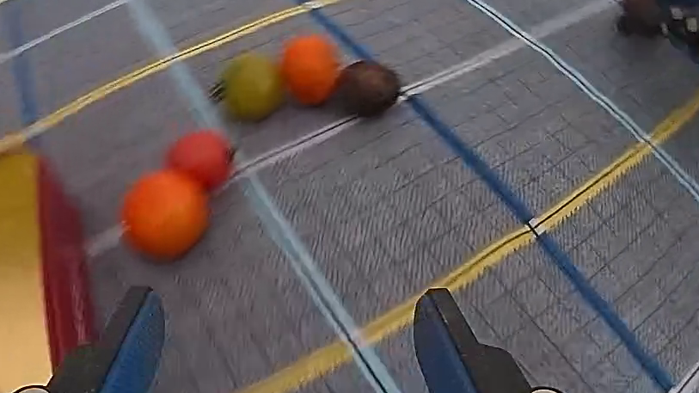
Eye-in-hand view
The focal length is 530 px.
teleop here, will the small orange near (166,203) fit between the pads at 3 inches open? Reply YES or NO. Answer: YES
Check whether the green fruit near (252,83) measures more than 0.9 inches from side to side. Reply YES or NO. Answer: YES
